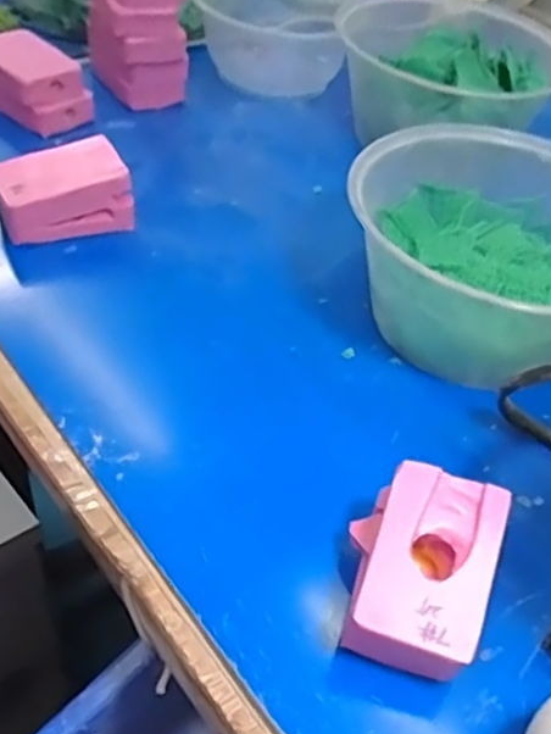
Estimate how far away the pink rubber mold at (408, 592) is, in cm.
30.1
